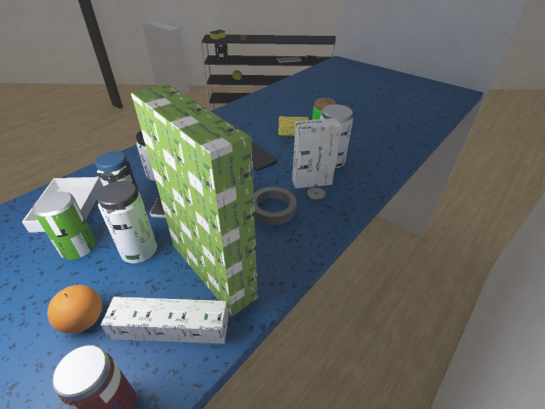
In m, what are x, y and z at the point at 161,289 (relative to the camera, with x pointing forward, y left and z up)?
(0.591, 0.198, -0.151)

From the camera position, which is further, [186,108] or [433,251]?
[433,251]

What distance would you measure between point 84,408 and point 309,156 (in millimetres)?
592

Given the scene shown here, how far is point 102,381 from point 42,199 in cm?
37.3

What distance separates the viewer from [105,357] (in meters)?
0.38

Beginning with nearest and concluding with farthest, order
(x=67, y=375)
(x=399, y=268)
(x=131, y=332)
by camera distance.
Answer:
(x=67, y=375), (x=131, y=332), (x=399, y=268)

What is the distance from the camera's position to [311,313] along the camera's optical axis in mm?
1446

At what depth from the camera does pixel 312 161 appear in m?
0.77

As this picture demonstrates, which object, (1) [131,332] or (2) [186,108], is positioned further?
(1) [131,332]

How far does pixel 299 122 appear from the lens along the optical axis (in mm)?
726

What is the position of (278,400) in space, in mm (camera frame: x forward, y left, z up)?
(1183, -23, -702)

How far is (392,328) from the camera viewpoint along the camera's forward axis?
4.577 feet

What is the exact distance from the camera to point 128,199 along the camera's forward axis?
0.54m

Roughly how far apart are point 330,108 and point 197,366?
0.63 metres

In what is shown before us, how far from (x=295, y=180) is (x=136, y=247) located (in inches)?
15.12

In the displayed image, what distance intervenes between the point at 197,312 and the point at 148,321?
2.87 inches

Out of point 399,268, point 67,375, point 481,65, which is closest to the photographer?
point 67,375

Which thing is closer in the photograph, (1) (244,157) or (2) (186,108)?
(1) (244,157)

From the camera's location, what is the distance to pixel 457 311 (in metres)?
1.46

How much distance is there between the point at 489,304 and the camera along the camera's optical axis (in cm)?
116.4

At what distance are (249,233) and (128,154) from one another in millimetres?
616

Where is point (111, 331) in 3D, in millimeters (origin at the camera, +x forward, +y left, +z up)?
(502, 243, -192)

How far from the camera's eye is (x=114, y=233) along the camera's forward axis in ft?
1.90
